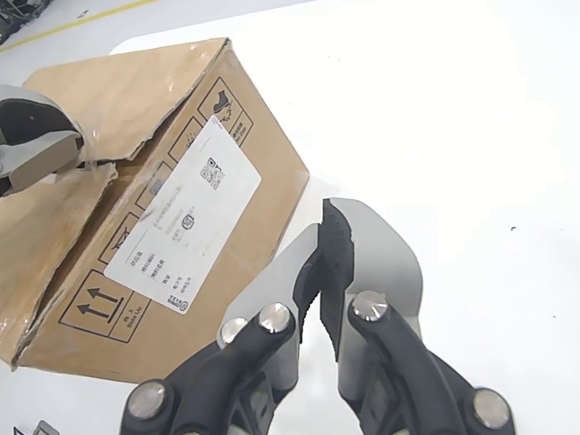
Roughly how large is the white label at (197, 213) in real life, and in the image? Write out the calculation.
Real size ≈ 12.2 cm
Edges: (142, 294), (241, 151)
Apparent size = √((241 - 142)² + (294 - 151)²) = 174 px
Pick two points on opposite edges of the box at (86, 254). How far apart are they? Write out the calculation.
Real size ≈ 22.4 cm
Edges: (6, 361), (235, 58)
Apparent size = √((235 - 6)² + (361 - 58)²) = 380 px
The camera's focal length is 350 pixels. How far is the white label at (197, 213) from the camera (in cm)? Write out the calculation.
Distance = focal length · real size / apparent size = 350 · 12.2 / 174 = 24.5 cm
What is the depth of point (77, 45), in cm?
288.9
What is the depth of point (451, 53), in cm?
38.8
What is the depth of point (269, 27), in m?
0.570
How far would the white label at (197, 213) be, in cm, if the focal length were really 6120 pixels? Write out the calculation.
Distance = focal length · real size / apparent size = 6120 · 12.2 / 174 = 429.1 cm
